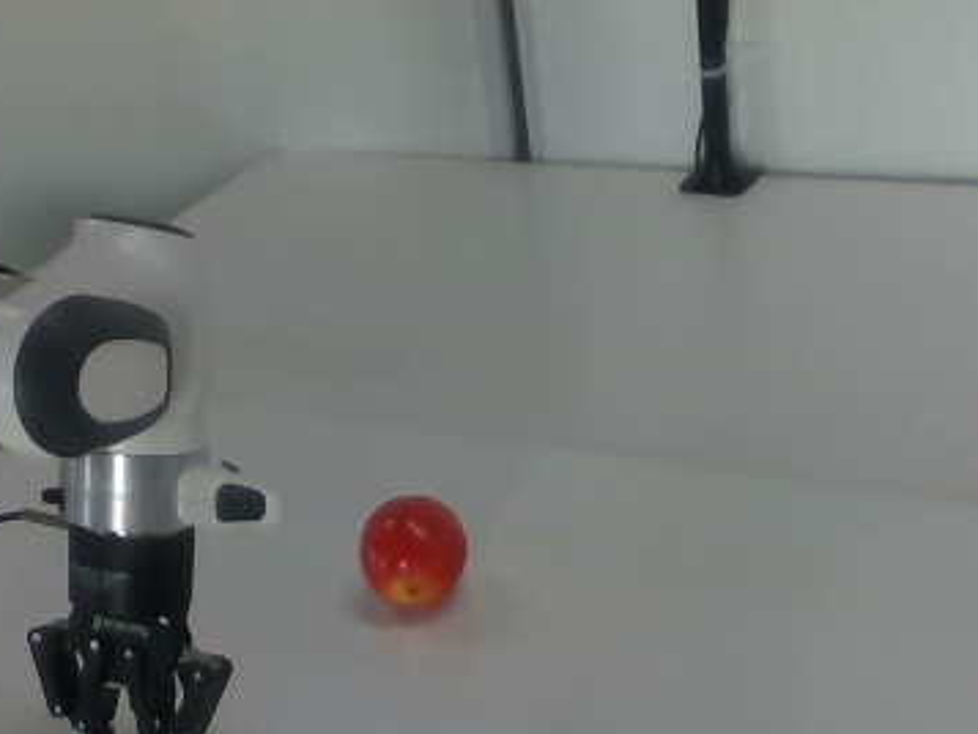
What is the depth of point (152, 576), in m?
0.992
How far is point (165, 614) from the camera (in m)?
1.005
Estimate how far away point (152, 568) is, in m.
0.991
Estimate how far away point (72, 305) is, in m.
0.882
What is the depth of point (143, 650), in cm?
101.7
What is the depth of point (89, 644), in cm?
102.4
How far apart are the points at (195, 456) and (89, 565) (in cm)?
9.1
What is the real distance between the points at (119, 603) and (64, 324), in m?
0.193
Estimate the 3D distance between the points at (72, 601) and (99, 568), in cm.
3.4
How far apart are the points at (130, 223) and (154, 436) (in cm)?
12.3
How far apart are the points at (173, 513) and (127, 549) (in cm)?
3.4
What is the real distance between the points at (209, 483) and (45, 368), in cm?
15.3
